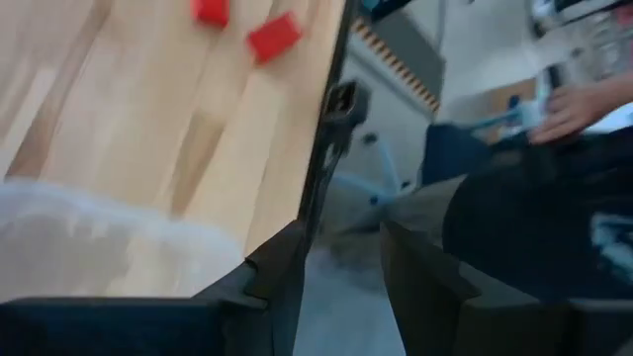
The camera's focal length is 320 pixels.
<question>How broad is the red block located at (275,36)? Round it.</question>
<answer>0.03 m</answer>
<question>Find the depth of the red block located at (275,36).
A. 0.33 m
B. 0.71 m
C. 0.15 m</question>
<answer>A</answer>
